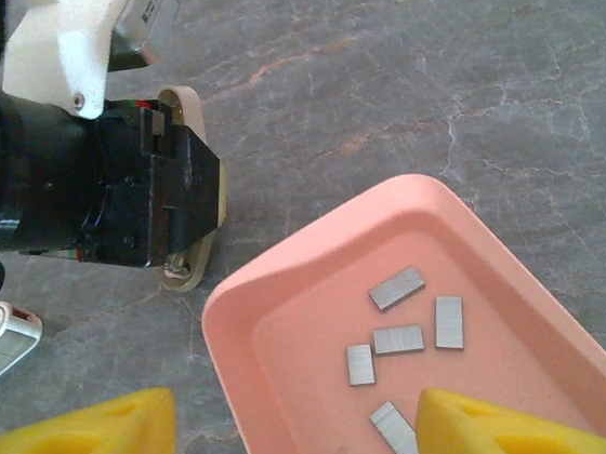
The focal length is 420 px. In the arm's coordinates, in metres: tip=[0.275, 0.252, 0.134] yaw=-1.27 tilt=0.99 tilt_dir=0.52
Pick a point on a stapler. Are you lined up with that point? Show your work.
Stapler: pixel (190, 268)
Spot straight below the gripper: (378, 445)
Offset right in the image ~ -0.099 m
Offset up in the image ~ 0.098 m
Image right, in the arm's axes = (cos(yaw), sin(yaw)) = (cos(-1.27), sin(-1.27)) = (0.296, -0.955)
Image up, in the arm's axes = (-sin(yaw), cos(yaw)) = (0.955, 0.296)
Move = offset right * image right + offset up * image up = -0.099 * (0.296, -0.955) + 0.098 * (0.955, 0.296) = (0.064, 0.124) m
Goal = tip + move = (0.275, 0.252) + (0.064, 0.124) = (0.339, 0.376) m
Distance to move = sqrt(0.064**2 + 0.124**2) = 0.140 m
Lined up (within 0.02 m)? 0.140 >= 0.02, so no
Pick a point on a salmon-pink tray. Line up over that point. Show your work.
Salmon-pink tray: pixel (260, 352)
Spot straight below the gripper: (378, 445)
Offset right in the image ~ -0.060 m
Offset up in the image ~ 0.048 m
Image right, in the arm's axes = (cos(yaw), sin(yaw)) = (cos(-1.27), sin(-1.27)) = (0.296, -0.955)
Image up, in the arm's axes = (-sin(yaw), cos(yaw)) = (0.955, 0.296)
Move = offset right * image right + offset up * image up = -0.060 * (0.296, -0.955) + 0.048 * (0.955, 0.296) = (0.028, 0.072) m
Goal = tip + move = (0.275, 0.252) + (0.028, 0.072) = (0.303, 0.324) m
Distance to move = sqrt(0.028**2 + 0.072**2) = 0.077 m
Lined up before the move (within 0.02 m)? 0.077 >= 0.02, so no
